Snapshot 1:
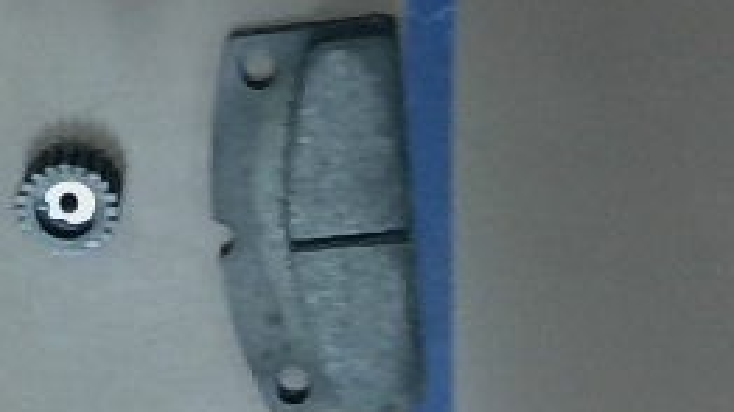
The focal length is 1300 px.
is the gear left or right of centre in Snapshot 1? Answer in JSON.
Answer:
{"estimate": "left"}
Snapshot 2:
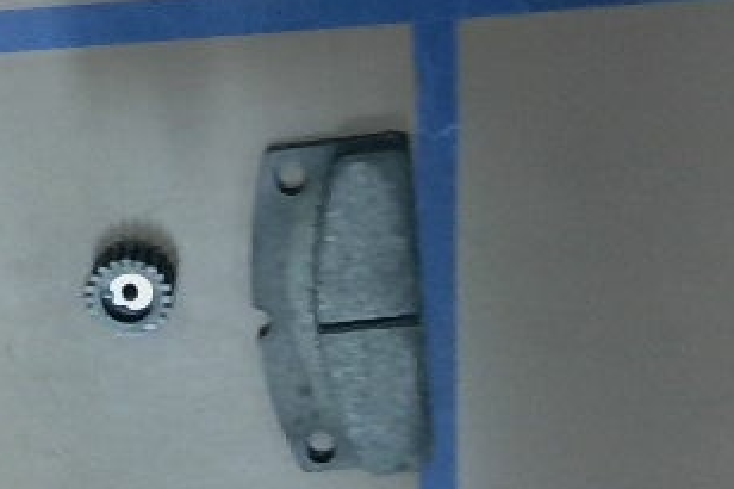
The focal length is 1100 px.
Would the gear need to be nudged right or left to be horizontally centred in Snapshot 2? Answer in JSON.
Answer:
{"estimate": "right"}
